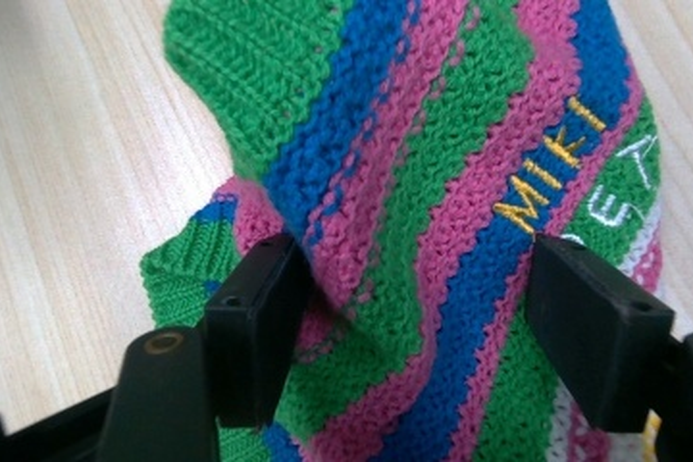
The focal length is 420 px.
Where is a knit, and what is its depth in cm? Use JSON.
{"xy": [436, 122], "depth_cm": 8.2}
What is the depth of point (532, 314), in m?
0.087
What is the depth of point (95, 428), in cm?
6.1
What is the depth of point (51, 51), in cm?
14.4
